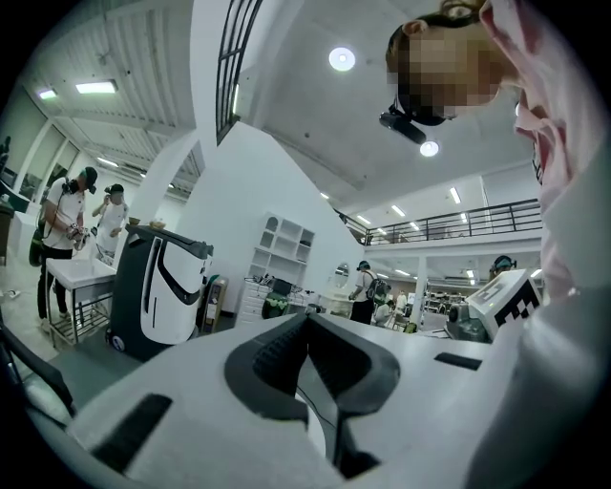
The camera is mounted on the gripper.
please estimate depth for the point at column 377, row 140 About 4.190 m.
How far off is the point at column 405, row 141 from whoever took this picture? Close to 3.759 m.
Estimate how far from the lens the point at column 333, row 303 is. Maybe 2.552 m.
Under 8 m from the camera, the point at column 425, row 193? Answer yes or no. Yes
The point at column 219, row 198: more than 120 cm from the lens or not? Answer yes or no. Yes
